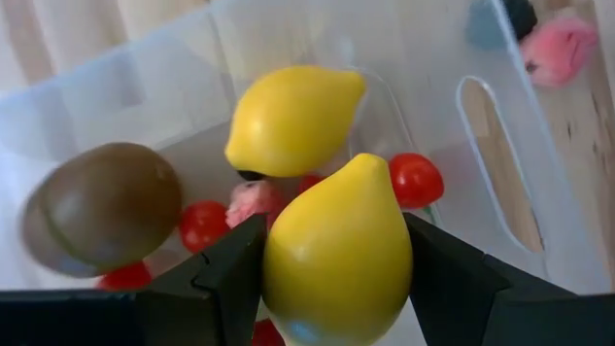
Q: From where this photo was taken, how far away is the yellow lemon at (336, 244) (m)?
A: I'd estimate 0.077 metres.
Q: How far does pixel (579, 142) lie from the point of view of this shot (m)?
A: Roughly 0.141 metres.
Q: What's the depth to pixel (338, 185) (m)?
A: That's 0.086 metres.
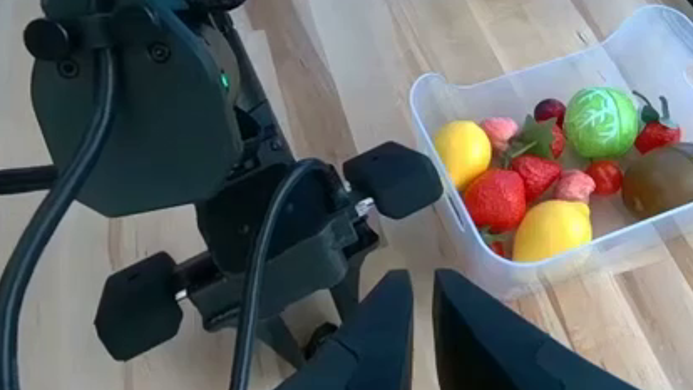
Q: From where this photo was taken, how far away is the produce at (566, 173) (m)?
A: I'd estimate 0.354 metres.
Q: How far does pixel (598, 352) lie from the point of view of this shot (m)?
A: Roughly 0.321 metres.
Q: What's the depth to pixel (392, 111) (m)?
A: That's 0.427 metres.
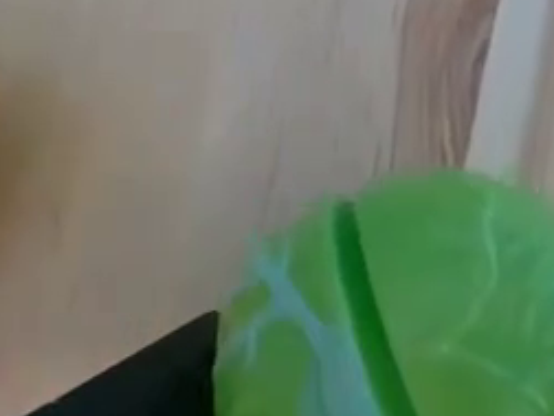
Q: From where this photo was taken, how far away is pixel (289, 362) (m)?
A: I'd estimate 0.082 metres.
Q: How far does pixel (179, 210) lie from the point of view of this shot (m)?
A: Roughly 0.122 metres.
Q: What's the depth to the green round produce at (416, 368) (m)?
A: That's 0.078 metres.
